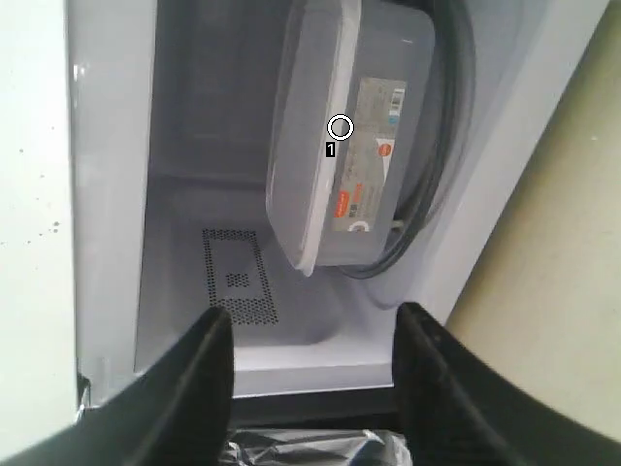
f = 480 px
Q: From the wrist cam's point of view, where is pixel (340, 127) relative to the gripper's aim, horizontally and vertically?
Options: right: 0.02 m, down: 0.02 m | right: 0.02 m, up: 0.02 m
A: right: 0.02 m, up: 0.02 m
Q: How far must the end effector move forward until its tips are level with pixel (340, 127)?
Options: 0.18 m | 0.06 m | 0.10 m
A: 0.18 m
